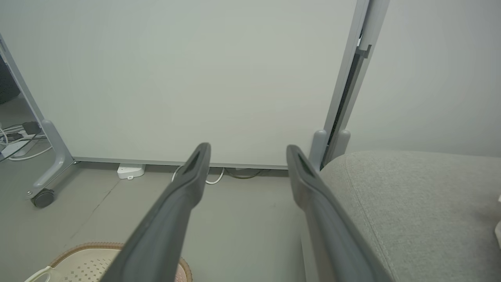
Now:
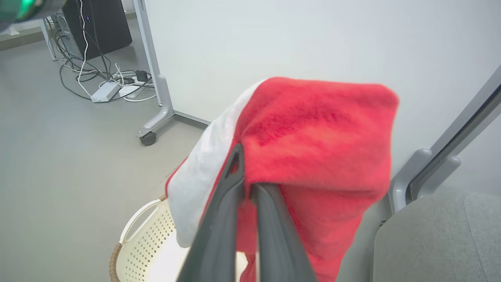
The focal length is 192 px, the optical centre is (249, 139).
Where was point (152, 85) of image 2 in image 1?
[45, 135]
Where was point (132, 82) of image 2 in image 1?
[19, 137]
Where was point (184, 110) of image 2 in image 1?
[87, 153]
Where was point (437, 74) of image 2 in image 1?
[304, 65]
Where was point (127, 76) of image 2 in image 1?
[13, 132]
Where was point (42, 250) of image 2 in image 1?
out of view
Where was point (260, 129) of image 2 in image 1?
moved
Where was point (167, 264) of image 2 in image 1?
out of view
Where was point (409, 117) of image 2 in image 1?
[298, 106]
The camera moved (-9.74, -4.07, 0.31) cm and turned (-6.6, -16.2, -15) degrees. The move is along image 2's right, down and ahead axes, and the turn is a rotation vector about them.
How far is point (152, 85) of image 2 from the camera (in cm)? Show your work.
Same point in image 1: (45, 135)
Lens distortion: too large to triangulate
Depth ≈ 118.7 cm
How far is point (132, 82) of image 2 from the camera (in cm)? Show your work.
Same point in image 1: (19, 137)
Lens distortion: too large to triangulate
Depth ≈ 116.1 cm
